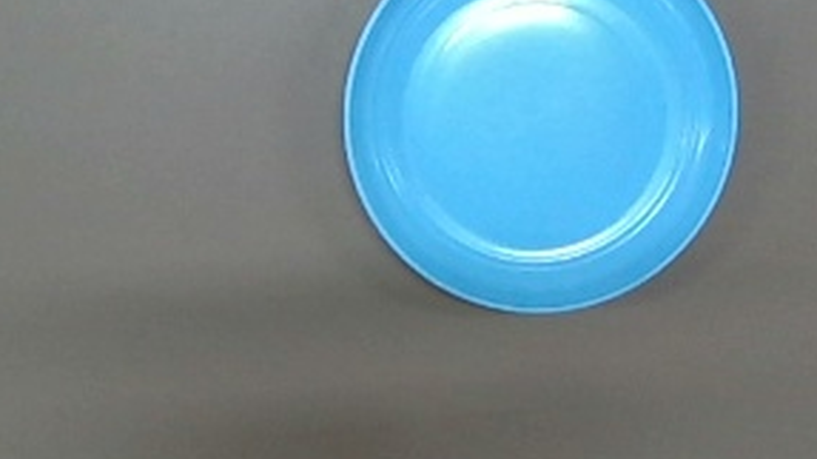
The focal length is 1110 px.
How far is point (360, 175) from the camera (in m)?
0.55
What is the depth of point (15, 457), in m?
0.59
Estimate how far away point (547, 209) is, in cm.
57.2
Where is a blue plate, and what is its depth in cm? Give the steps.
Location: (542, 109)
Edge pixels: (345, 115), (735, 115)
Size in the image = 735 − 345 = 390 px
True size ≈ 19.5 cm
Depth = focal length × true size / size in the image = 1110 × 19.5 / 390 = 55.5 cm
